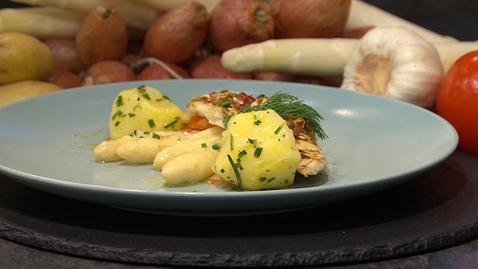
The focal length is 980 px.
Between the boiled potato piece @ column 258, row 151 and the blurred background vegetable @ column 101, row 35, the one closer to the camera is the boiled potato piece.
The real-world width of the boiled potato piece @ column 258, row 151 is close to 4.1 centimetres.
The span of the blurred background vegetable @ column 101, row 35 from edge to edge is 4.0 centimetres.
Of the raw white asparagus @ column 292, row 57 and the herb garnish @ column 288, row 110, the one in front from the camera's view is the herb garnish.
